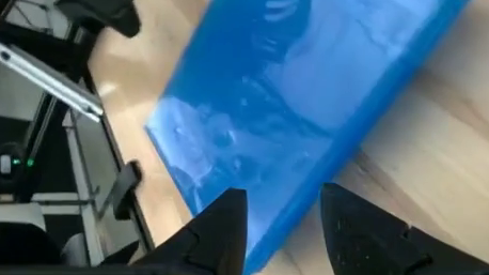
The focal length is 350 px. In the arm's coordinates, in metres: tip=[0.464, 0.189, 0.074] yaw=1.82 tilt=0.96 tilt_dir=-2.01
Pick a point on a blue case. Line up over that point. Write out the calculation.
Blue case: pixel (329, 16)
Spot straight below the gripper: (395, 198)
Error right in the image ~ -0.004 m
Error up in the image ~ 0.076 m
Image right, in the arm's axes = (cos(yaw), sin(yaw)) = (cos(1.82), sin(1.82)) = (-0.247, 0.969)
Image up, in the arm's axes = (-sin(yaw), cos(yaw)) = (-0.969, -0.247)
Move = error right * image right + error up * image up = -0.004 * (-0.247, 0.969) + 0.076 * (-0.969, -0.247) = (-0.073, -0.023) m
New position = tip + move = (0.464, 0.189) + (-0.073, -0.023) = (0.391, 0.166) m
Distance to move = sqrt((-0.073)**2 + (-0.023)**2) = 0.077 m
Lined up before the move (within 0.02 m)? 0.077 >= 0.02, so no
